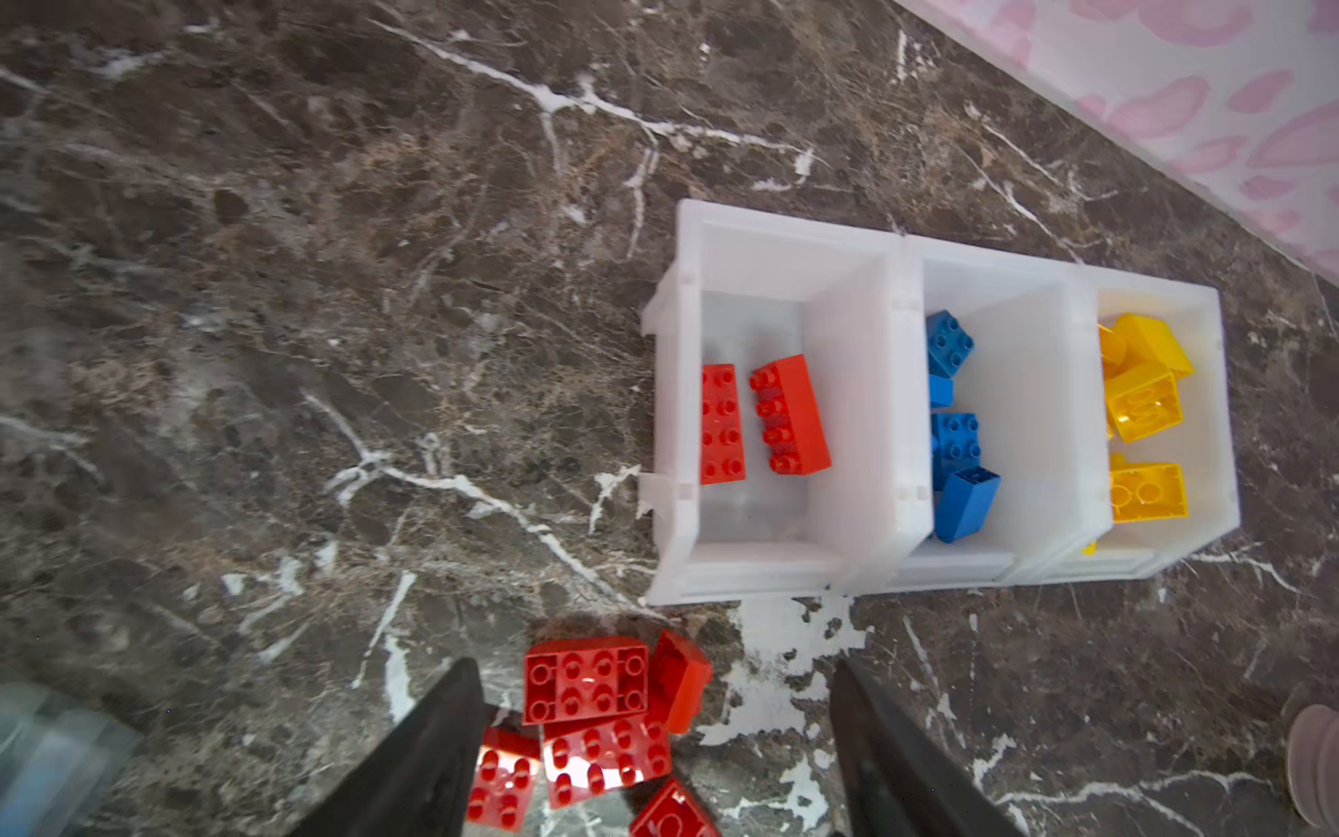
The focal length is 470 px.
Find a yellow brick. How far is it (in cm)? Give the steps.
Position in the image: (1146, 483)
Endpoints: (1146, 463), (1151, 519)
Apparent size = √((1151 - 1146)² + (519 - 463)²) = 56 px
Physical size ≈ 3.4 cm
Depth = focal length × physical size / apparent size = 470 × 3.4 / 56 = 28.5 cm
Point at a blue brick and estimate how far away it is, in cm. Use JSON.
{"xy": [955, 446], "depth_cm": 30.3}
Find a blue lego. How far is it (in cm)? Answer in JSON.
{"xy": [950, 344], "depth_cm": 31.4}
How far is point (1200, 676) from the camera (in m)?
0.377
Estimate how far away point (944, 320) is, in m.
0.314
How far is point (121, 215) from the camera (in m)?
0.223
